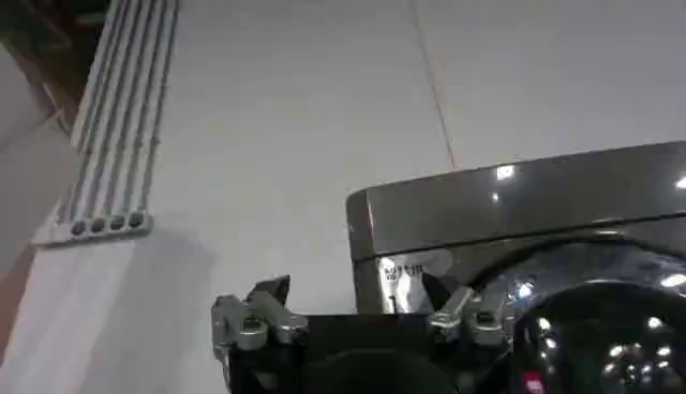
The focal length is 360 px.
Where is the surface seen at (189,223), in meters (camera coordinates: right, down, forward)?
(-0.740, 0.103, 1.687)

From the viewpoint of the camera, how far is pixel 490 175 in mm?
648

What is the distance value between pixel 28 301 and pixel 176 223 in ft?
2.284

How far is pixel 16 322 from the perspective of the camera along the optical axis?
1515mm

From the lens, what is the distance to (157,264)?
1.593 m

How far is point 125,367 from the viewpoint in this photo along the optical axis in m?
1.381

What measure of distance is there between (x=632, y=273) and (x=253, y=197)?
1486 mm

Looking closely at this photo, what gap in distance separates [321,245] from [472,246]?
1.013m

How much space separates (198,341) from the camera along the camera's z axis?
4.617ft

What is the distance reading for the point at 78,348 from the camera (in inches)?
56.51

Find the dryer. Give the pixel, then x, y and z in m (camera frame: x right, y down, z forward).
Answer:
(504, 215), at (0.278, 0.025, 0.613)

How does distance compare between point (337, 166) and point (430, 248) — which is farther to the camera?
point (337, 166)

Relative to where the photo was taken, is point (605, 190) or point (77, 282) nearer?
point (605, 190)

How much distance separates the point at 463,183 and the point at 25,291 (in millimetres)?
1950

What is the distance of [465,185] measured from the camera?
2.132 ft

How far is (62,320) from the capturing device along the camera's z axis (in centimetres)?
149.9

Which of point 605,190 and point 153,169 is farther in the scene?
point 153,169

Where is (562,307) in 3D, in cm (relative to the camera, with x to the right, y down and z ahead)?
(34.4, 16.8, 55.4)
